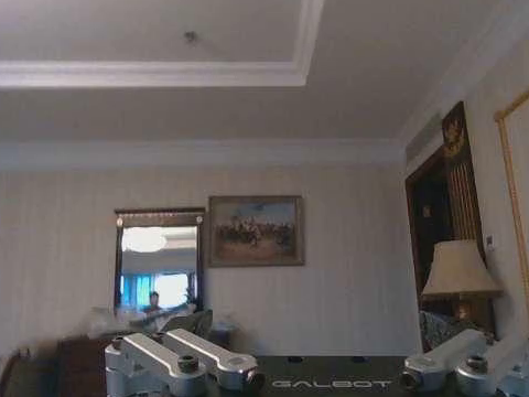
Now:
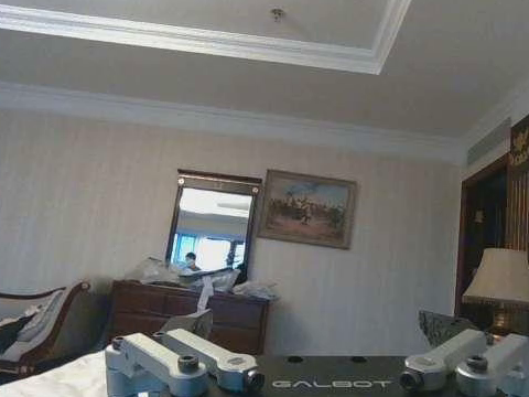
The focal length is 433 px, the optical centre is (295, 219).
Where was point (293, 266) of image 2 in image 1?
[250, 291]
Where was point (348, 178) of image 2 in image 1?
[292, 192]
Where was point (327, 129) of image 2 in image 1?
[264, 147]
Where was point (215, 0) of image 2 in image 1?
[123, 30]
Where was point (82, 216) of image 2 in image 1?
[15, 276]
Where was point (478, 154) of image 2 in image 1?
[415, 151]
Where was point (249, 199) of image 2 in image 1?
[195, 229]
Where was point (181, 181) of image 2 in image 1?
[119, 222]
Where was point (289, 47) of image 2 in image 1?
[209, 70]
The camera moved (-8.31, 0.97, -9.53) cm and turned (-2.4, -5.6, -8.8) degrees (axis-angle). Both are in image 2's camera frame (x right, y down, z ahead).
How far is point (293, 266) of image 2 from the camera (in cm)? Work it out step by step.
In image 1: (250, 291)
Lens distortion: small
With the camera's turn undone = (250, 291) rotated by (2.4, 5.6, 8.8) degrees = (284, 268)
Parallax in x = 284 - 293 = -9 px, too small to triangulate
Depth by eye ≈ 374.7 cm
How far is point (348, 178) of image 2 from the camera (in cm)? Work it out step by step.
In image 1: (292, 192)
Lens distortion: small
With the camera's turn undone = (292, 192) rotated by (2.4, 5.6, 8.8) degrees = (340, 177)
Parallax in x = 340 - 348 = -8 px, too small to triangulate
Depth by eye ≈ 389.7 cm
